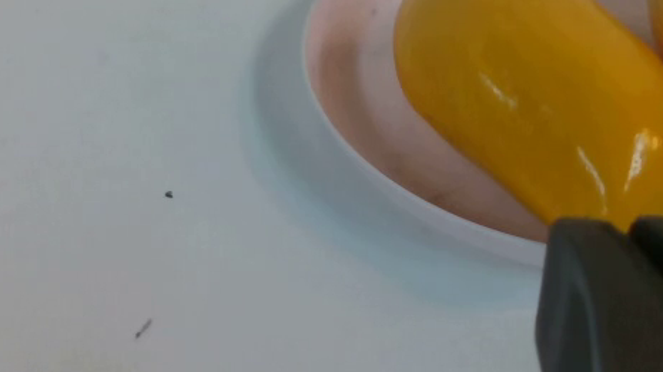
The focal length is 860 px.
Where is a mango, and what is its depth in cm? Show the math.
Location: (539, 87)
Opposite edges: (486, 170), (612, 18)
Apparent size = sqrt((612 - 486)^2 + (170 - 18)^2) = 197 px
True size: about 5.9 cm
Depth = focal length * true size / apparent size = 860 * 5.9 / 197 = 25.8 cm
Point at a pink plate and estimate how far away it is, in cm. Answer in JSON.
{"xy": [422, 174], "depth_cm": 29.0}
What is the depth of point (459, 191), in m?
0.282
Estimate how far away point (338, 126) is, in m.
0.304
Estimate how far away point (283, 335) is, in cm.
24.8
